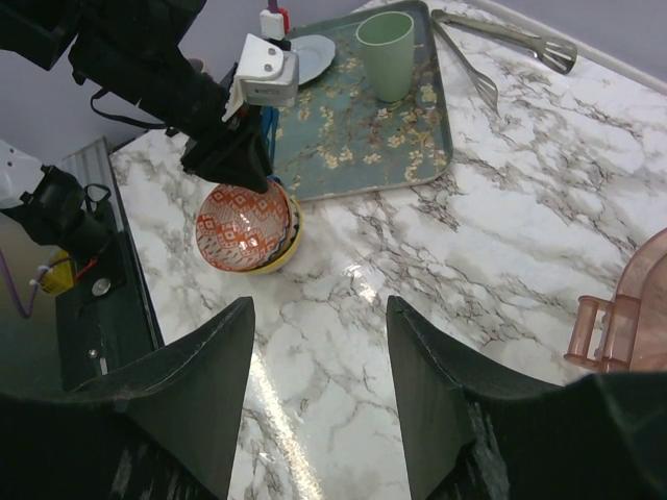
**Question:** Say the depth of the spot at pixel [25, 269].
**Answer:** 65.7 cm

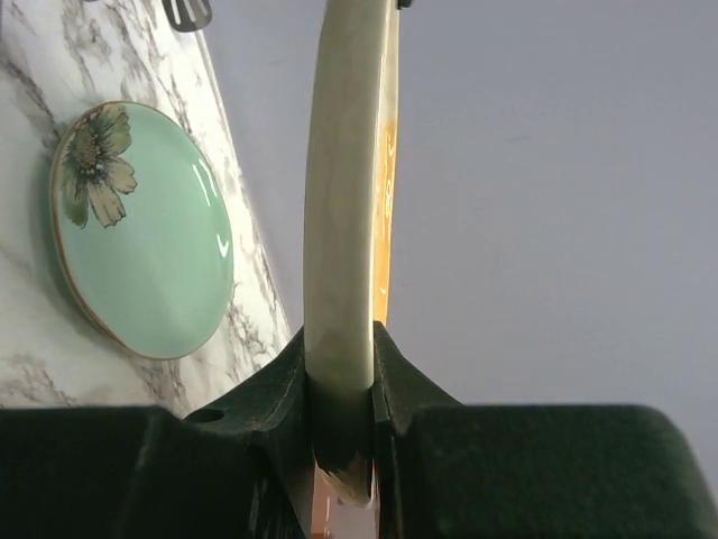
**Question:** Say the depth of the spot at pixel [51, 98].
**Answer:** 28.5 cm

